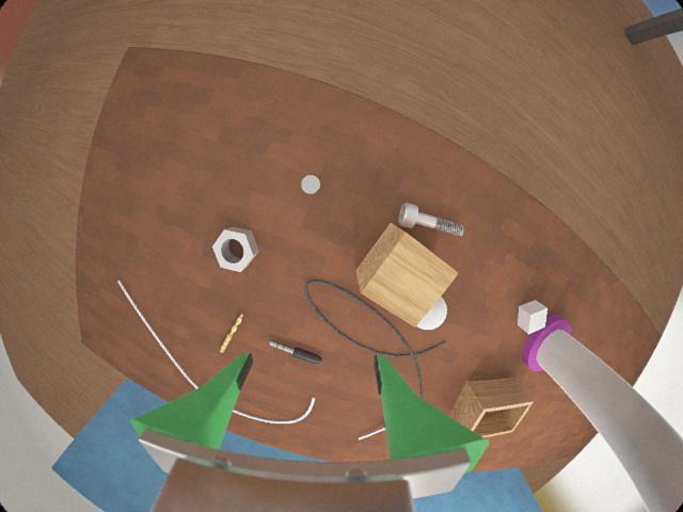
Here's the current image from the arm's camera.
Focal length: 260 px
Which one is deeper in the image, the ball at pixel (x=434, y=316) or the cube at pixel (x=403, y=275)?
the ball
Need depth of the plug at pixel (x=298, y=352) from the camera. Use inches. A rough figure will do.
11 inches
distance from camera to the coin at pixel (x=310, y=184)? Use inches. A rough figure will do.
10 inches
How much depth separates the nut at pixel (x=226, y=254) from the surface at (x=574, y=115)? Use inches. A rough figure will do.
26 inches
